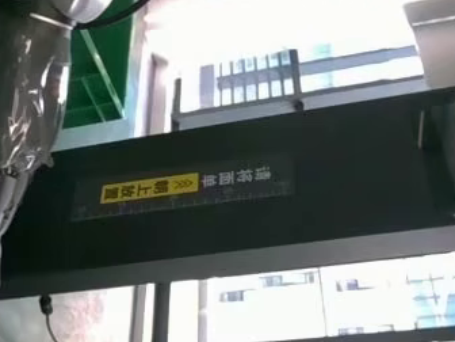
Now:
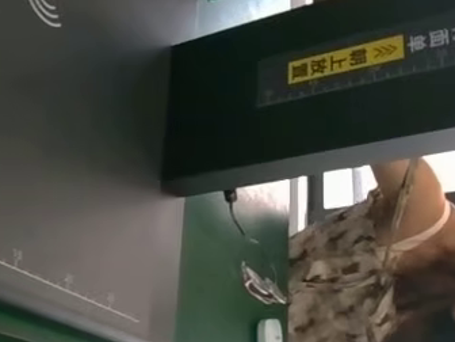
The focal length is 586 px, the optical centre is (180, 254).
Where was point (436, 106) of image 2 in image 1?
[220, 232]
